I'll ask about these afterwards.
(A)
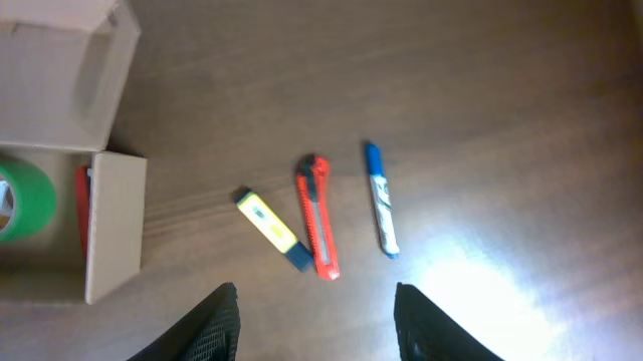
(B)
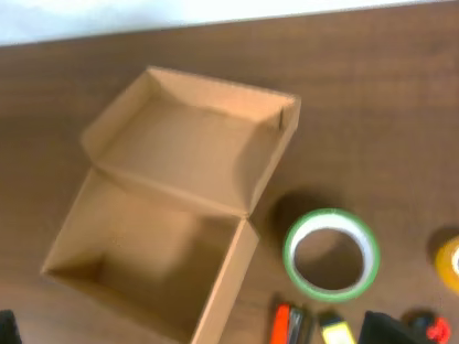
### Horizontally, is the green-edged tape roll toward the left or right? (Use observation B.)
right

